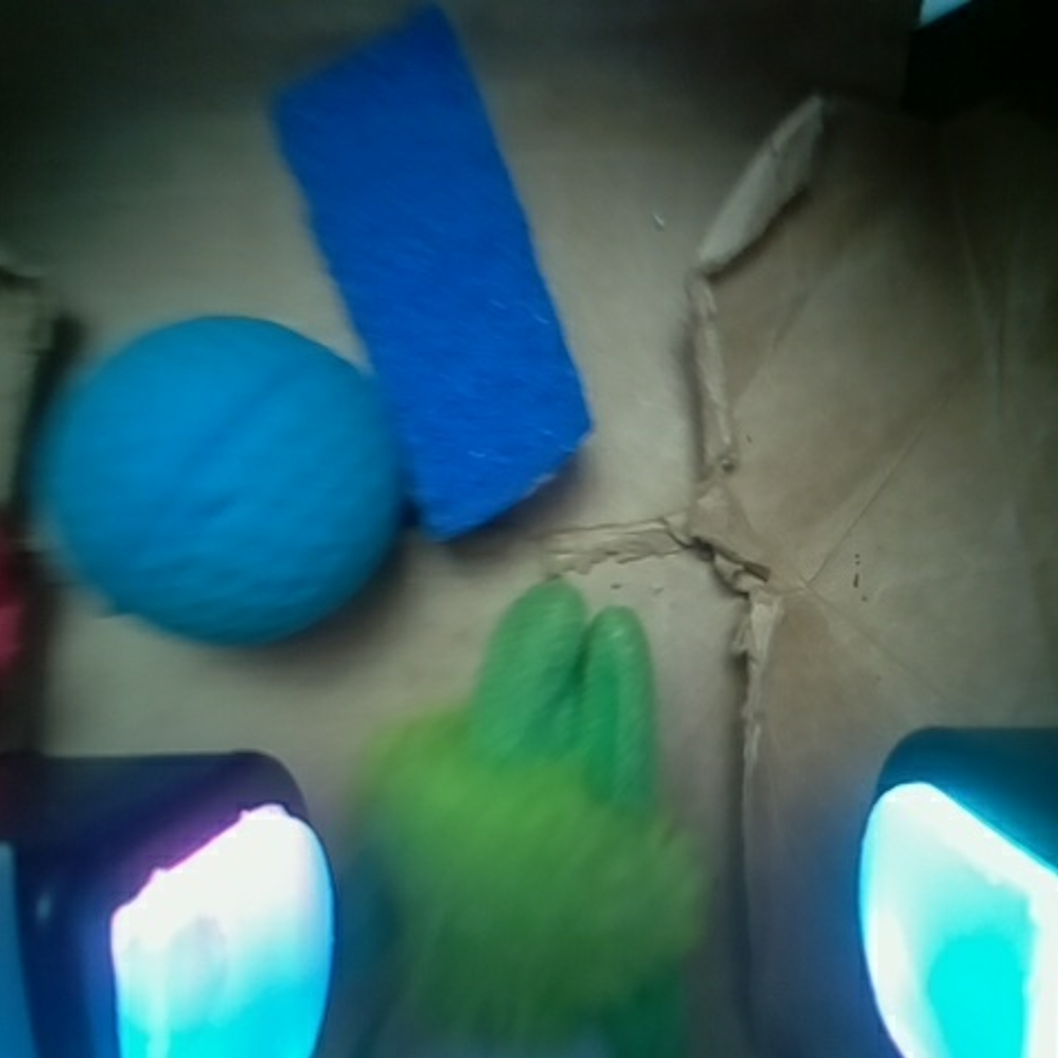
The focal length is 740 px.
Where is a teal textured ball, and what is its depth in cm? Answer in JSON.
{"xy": [219, 468], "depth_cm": 7.3}
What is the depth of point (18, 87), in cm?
10.4
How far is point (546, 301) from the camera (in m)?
0.094
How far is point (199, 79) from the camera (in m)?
0.108
